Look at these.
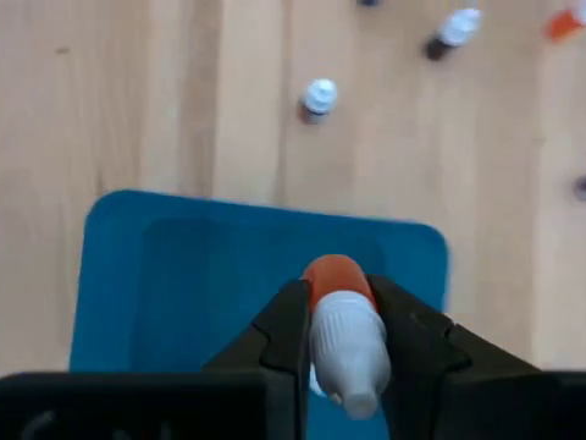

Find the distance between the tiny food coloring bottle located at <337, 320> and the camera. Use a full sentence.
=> The distance between the lens and the tiny food coloring bottle located at <337, 320> is 7.9 centimetres.
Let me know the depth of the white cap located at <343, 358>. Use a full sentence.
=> In this image, the depth of the white cap located at <343, 358> is roughly 7.3 centimetres.
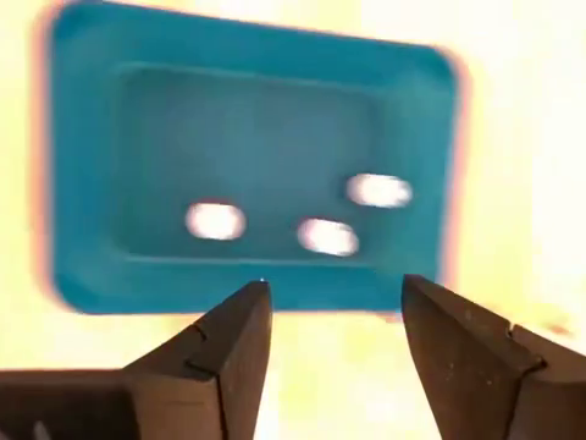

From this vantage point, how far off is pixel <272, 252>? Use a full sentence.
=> From the lens, pixel <272, 252> is about 24.4 centimetres away.
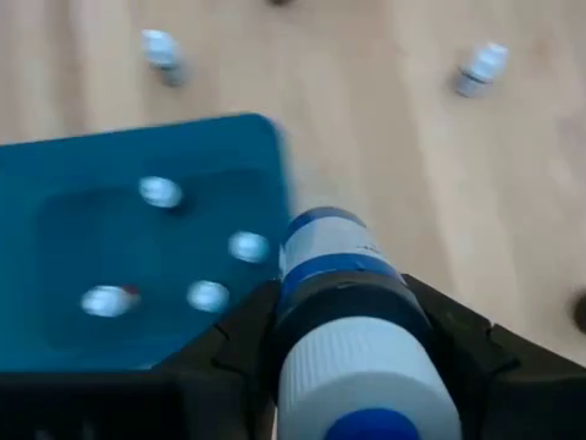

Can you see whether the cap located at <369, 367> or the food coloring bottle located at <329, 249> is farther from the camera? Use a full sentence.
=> Comparing the cap located at <369, 367> with the food coloring bottle located at <329, 249>, the object at greater depth is the food coloring bottle.
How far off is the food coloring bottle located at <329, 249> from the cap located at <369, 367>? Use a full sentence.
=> A straight line from the cap located at <369, 367> to the food coloring bottle located at <329, 249> would be 4.0 centimetres long.
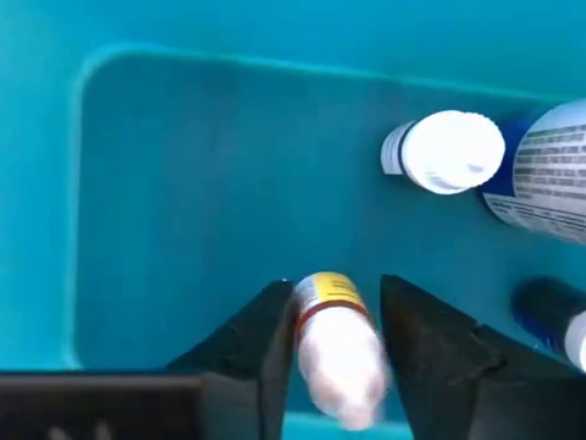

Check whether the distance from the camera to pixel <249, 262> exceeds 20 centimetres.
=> No.
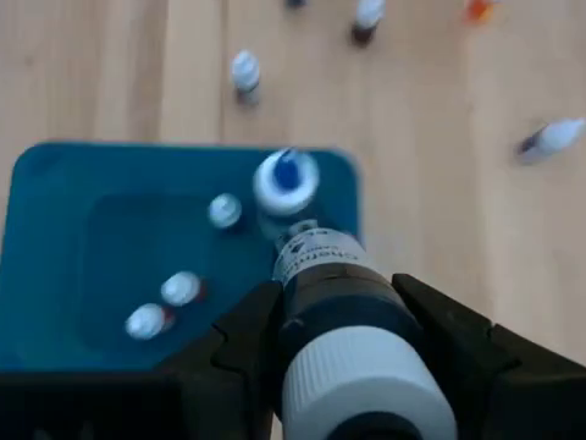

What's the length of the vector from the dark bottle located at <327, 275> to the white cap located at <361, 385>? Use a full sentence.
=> The direct distance between the dark bottle located at <327, 275> and the white cap located at <361, 385> works out to 3.3 centimetres.
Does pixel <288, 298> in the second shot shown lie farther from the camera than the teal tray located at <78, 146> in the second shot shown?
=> Yes.
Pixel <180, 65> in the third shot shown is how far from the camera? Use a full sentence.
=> The estimated depth of pixel <180, 65> in the third shot shown from the camera is 28.1 centimetres.
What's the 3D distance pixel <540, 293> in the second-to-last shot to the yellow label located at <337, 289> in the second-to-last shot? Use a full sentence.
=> From pixel <540, 293> in the second-to-last shot to the yellow label located at <337, 289> in the second-to-last shot it is 6.4 centimetres.
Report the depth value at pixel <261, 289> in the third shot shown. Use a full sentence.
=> The distance between the lens and pixel <261, 289> in the third shot shown is 9.3 centimetres.
